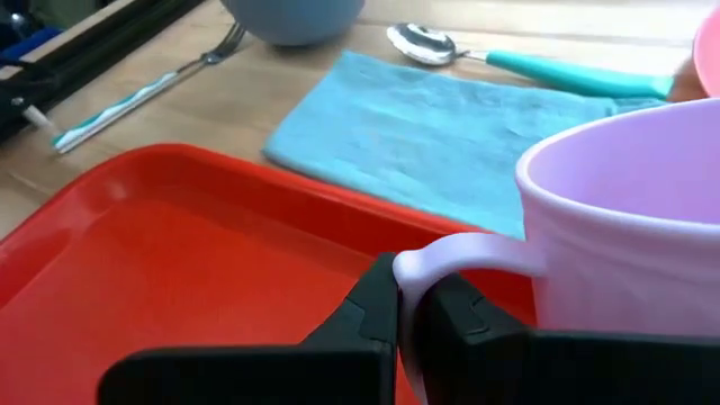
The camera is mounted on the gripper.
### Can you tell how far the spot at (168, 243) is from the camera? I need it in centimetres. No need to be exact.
23cm

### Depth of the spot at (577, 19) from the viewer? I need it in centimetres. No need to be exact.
30cm

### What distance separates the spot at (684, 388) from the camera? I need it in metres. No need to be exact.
0.04m

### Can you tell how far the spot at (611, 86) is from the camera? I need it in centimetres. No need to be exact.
23cm

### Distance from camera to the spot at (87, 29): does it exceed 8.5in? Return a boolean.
True

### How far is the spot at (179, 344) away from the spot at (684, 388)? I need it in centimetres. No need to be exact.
21cm

